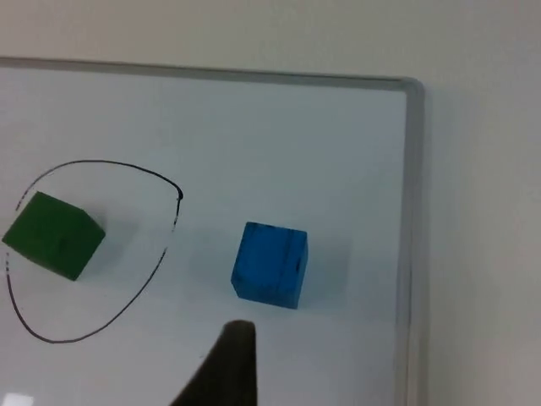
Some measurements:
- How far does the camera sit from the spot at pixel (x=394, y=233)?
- From where the picture was taken, the spot at pixel (x=394, y=233) is about 0.432 meters away.
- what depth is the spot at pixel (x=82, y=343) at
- In this image, the depth of the spot at pixel (x=82, y=343) is roughly 0.418 meters.
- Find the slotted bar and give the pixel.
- There isn't a slotted bar in this view.
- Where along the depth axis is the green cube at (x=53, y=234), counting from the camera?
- Looking through the camera, the green cube at (x=53, y=234) is about 0.407 meters away.
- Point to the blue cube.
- (x=270, y=265)
